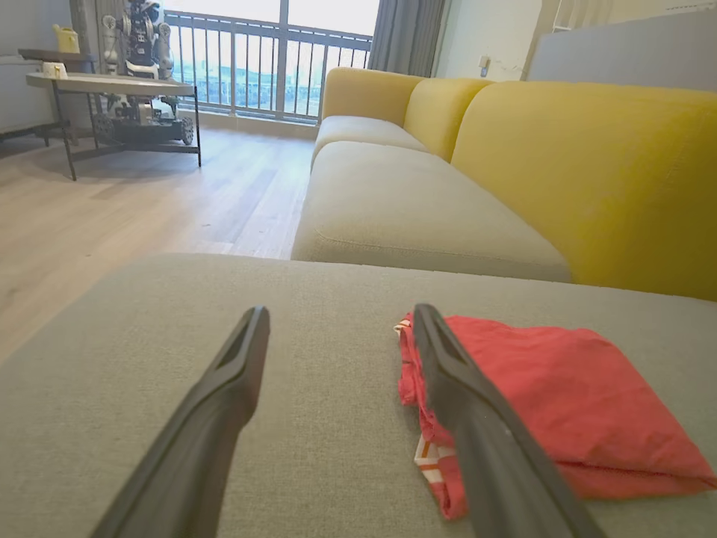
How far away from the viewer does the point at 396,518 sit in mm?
217

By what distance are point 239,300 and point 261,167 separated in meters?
2.25

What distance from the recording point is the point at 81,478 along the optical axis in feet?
0.68

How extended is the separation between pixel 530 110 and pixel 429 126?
3.372 ft

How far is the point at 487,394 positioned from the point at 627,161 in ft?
2.77

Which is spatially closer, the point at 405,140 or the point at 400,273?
the point at 400,273

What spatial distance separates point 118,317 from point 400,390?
0.29 m

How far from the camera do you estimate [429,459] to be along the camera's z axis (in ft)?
0.81

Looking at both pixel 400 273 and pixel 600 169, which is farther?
pixel 600 169

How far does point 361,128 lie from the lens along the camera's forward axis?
2056 millimetres

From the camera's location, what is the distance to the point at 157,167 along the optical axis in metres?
2.13

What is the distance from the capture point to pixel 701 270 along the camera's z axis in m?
0.72

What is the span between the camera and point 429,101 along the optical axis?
7.112 ft

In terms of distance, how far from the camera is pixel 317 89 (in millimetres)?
3710

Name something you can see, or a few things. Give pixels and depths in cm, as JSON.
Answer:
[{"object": "garment", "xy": [556, 403], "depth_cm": 26.0}]

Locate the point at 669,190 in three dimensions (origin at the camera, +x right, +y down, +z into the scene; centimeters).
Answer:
(55.3, -14.0, 66.4)

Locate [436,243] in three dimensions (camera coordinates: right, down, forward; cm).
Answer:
(15.2, -5.0, 72.8)

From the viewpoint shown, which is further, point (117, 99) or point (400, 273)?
point (117, 99)
